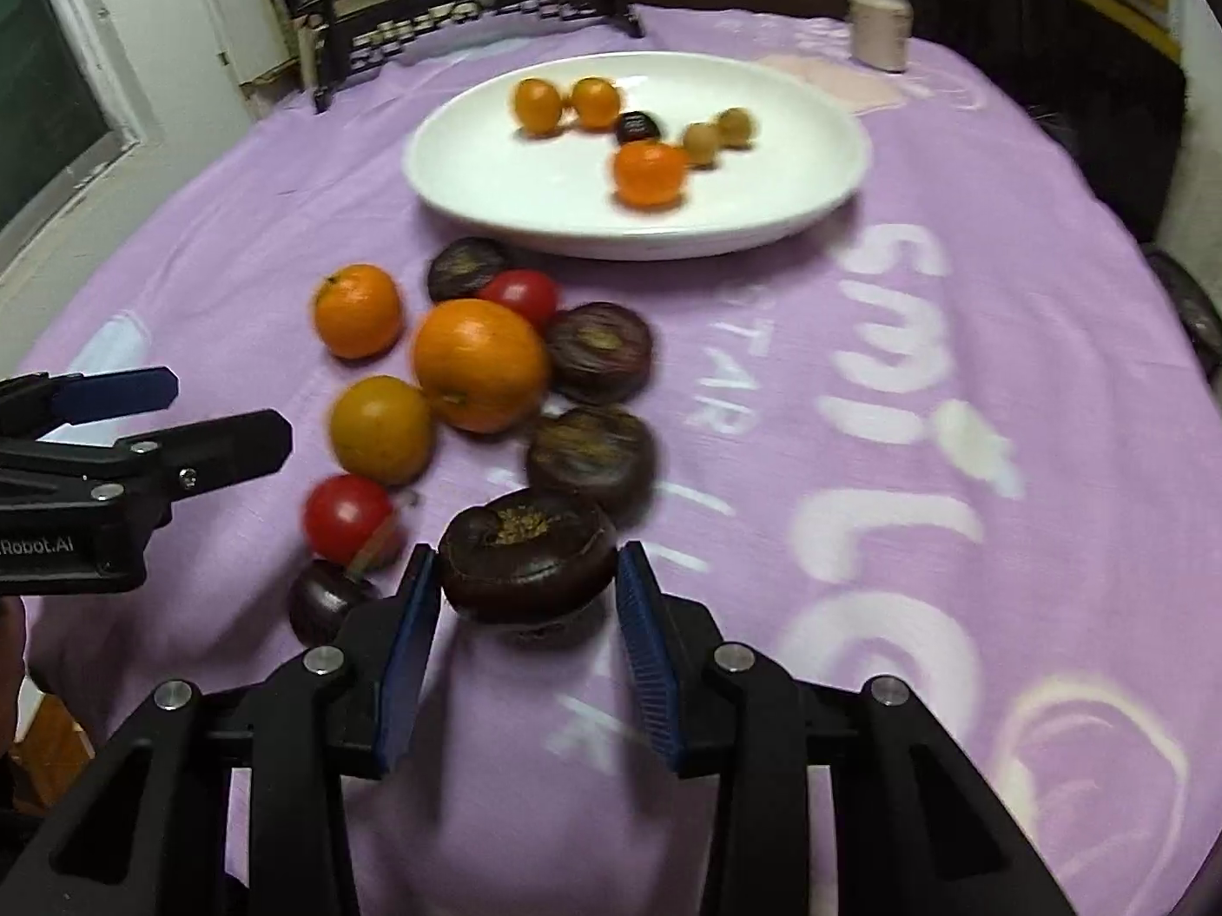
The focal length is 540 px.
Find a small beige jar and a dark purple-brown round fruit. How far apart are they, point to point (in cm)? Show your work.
Small beige jar: pixel (878, 25), depth ≈ 33.0 cm
Dark purple-brown round fruit: pixel (525, 556), depth ≈ 11.0 cm
Offset across the image ≈ 54.1 cm
Depth offset = 33.0 - 11.0 = 22.0 cm
Straight-line distance = sqrt(offset across the image^2 + depth offset^2) = sqrt(54.1^2 + 22.0^2) = 58.4 cm
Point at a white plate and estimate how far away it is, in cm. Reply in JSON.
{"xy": [488, 190], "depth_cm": 27.6}
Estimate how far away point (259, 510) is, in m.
0.181
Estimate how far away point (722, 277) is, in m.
0.213
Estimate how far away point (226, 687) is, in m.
0.137
